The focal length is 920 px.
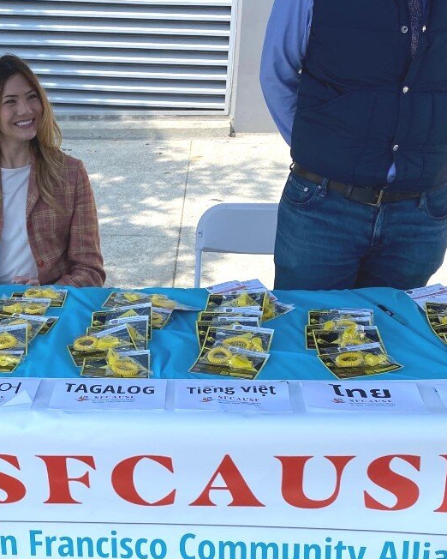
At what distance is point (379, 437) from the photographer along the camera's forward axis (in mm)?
1833

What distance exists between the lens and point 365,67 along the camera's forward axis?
8.46ft

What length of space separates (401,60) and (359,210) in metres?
0.41

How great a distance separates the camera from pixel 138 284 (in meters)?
4.89

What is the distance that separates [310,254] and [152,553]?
1160mm

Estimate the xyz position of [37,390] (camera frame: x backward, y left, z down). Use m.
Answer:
(-1.91, 0.39, 0.23)

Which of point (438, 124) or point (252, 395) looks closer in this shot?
point (252, 395)

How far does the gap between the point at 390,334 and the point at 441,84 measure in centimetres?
77

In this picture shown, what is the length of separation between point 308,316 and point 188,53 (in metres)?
5.59

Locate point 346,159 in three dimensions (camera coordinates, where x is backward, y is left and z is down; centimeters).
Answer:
(-264, -33, -32)

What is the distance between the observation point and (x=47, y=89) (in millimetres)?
7608

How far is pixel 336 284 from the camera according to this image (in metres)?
2.83

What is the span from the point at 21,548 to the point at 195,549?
376 mm

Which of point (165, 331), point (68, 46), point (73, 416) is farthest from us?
point (68, 46)

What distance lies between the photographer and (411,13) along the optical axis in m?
2.55

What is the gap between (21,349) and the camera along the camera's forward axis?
212cm

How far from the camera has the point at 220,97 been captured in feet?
25.2

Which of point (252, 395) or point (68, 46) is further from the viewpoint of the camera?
point (68, 46)

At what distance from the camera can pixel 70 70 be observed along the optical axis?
763cm

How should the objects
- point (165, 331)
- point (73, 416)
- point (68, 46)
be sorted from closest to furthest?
point (73, 416) → point (165, 331) → point (68, 46)

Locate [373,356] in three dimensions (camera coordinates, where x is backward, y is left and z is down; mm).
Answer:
(-2094, -333, 173)

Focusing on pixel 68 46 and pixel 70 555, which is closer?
pixel 70 555

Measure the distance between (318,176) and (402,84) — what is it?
0.33 meters
